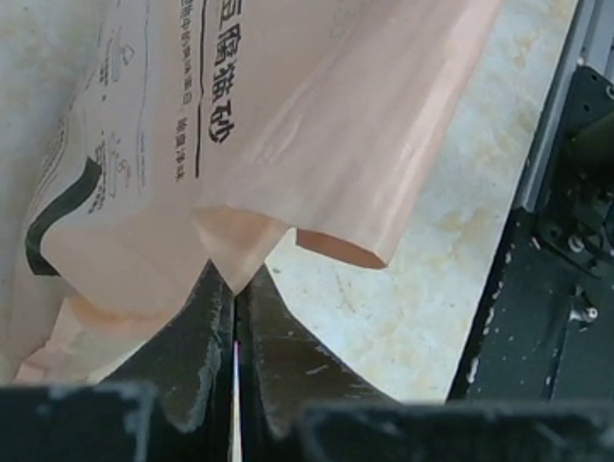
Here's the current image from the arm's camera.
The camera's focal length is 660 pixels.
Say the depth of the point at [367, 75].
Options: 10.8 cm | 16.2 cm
10.8 cm

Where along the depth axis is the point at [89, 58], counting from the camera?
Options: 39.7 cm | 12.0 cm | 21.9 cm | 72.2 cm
39.7 cm

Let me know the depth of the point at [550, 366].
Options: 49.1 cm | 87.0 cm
49.1 cm

